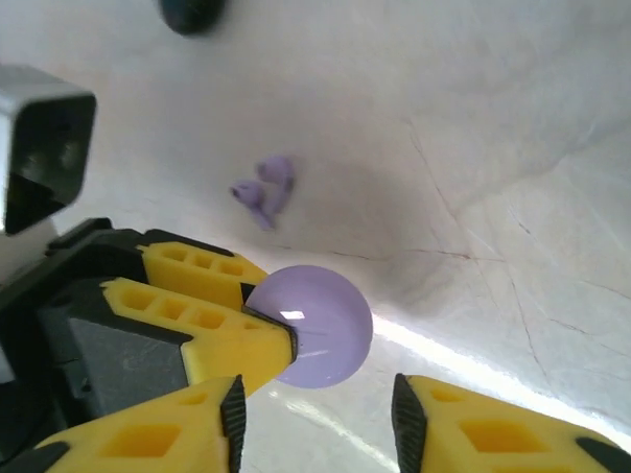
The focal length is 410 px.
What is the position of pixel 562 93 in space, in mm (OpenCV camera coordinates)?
(78, -45, 130)

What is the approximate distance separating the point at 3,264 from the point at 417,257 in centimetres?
15.2

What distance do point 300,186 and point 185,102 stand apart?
0.365 ft

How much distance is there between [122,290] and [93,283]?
1.1 cm

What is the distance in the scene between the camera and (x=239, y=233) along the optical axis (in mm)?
247

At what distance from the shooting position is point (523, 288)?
146 millimetres

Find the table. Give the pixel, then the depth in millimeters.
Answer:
(505, 147), 144 millimeters

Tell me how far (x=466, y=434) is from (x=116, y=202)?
35.1 centimetres

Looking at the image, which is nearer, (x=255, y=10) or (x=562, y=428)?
(x=562, y=428)

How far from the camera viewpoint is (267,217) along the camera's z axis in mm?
227

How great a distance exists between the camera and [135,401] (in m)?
0.129

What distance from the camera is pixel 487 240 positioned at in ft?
0.500

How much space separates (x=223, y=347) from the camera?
0.126 metres

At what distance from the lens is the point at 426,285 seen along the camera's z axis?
0.561 feet

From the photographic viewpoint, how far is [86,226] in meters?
0.181

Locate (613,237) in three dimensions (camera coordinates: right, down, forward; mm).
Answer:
(93, 0, 127)

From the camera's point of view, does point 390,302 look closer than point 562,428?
No

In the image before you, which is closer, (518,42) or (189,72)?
(518,42)
